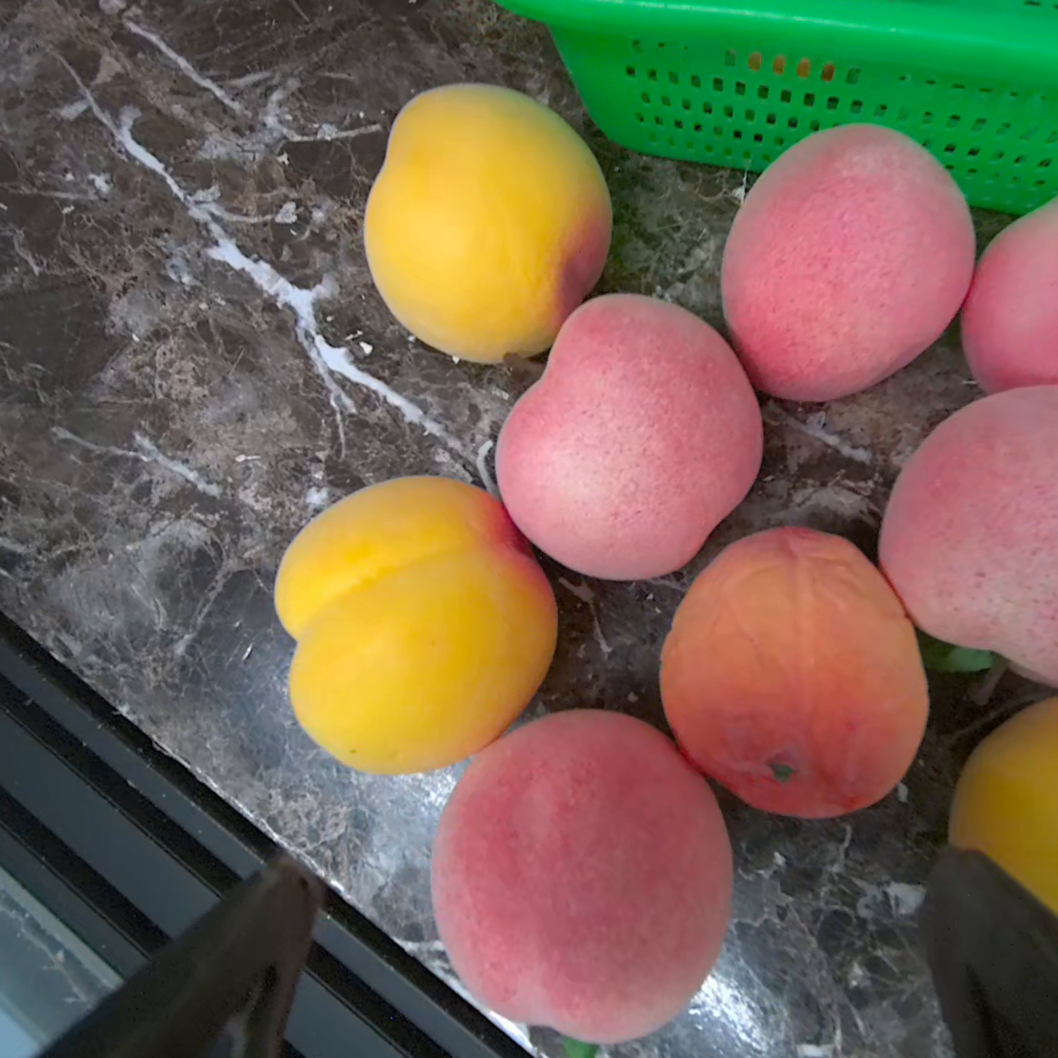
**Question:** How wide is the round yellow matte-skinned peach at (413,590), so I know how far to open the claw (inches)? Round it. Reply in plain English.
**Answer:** From the image, the width of the round yellow matte-skinned peach at (413,590) is estimated at 3 inches.

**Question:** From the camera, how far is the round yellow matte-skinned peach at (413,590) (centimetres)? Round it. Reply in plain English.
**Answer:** In this image, the depth of the round yellow matte-skinned peach at (413,590) is roughly 17 centimetres.

